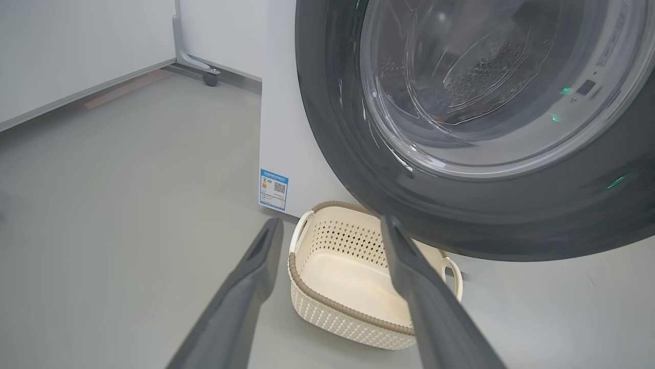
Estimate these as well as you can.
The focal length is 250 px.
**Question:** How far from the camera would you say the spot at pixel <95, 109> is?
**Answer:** Around 27.4 inches

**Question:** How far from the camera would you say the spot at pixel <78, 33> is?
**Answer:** Around 23.1 inches

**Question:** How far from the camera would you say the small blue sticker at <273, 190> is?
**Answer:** Around 20.9 inches

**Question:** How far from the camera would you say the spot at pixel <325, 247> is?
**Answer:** Around 20.7 inches

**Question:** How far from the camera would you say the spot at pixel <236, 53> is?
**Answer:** Around 32.1 inches

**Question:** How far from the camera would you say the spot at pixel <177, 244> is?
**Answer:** Around 18.8 inches

